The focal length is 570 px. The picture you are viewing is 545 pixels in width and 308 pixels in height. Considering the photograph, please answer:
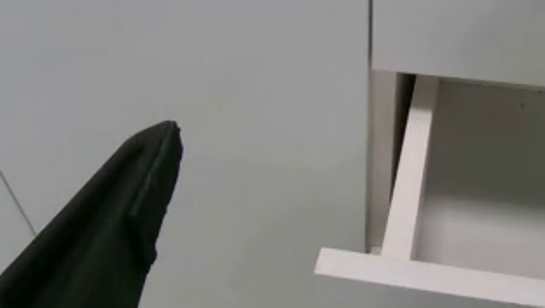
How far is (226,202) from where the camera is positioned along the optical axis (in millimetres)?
536

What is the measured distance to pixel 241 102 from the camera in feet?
1.50

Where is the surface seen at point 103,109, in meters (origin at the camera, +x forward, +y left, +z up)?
(0.507, 0.139, 0.037)

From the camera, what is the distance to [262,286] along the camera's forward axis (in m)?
0.60

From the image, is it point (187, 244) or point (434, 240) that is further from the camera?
point (187, 244)

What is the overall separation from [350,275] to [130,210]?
0.20 metres

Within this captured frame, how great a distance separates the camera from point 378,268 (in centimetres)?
28.5

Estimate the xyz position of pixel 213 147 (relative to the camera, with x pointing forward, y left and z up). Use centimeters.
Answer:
(49.8, 4.8, 0.5)

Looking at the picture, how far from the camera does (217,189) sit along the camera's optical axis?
0.53m

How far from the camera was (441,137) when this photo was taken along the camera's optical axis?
58.6 cm

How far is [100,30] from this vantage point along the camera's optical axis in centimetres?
45.6

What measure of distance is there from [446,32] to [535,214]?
23.0 centimetres

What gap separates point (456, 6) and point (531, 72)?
7.1 cm

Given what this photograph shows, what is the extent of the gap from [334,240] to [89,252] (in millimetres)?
447

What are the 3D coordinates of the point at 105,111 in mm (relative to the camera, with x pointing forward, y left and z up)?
(508, 138, 35)

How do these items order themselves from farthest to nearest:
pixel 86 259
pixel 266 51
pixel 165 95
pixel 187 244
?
1. pixel 187 244
2. pixel 165 95
3. pixel 266 51
4. pixel 86 259

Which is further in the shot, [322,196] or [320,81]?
[322,196]

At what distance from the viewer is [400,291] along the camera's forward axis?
278mm

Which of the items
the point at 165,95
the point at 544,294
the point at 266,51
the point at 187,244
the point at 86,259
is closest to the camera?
the point at 86,259

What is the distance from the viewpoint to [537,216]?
1.646 feet

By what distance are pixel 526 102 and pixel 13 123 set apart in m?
0.52

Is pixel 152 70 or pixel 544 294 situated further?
pixel 152 70

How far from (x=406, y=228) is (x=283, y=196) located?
178mm
